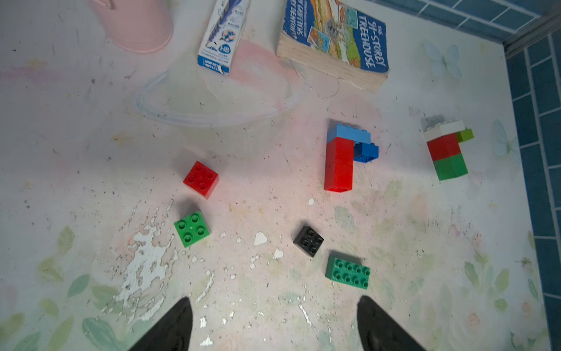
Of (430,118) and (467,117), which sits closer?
(430,118)

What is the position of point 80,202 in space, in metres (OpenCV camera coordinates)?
(-0.245, 0.017, 0.249)

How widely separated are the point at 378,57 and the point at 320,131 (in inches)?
6.51

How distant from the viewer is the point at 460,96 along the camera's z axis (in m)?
0.44

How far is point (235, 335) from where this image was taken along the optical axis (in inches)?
10.53

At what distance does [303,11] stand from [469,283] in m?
0.56

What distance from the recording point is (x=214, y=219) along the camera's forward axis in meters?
0.28

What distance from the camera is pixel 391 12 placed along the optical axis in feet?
1.41

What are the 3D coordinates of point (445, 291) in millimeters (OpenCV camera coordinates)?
(317, 178, 361)

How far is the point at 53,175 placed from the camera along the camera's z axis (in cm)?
24.6

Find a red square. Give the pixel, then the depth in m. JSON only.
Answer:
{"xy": [200, 179], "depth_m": 0.249}

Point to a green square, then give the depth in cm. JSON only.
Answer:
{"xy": [192, 228], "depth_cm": 23.9}

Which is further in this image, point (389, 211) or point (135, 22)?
point (389, 211)

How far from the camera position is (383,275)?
33.4 cm

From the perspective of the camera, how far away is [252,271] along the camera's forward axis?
0.28 metres

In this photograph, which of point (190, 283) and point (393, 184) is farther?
point (393, 184)

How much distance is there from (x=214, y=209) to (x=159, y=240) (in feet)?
0.26

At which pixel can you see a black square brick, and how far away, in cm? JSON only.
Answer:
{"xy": [308, 240], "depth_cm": 29.1}

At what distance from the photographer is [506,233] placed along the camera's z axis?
41.9 cm

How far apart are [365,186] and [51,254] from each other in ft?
1.47
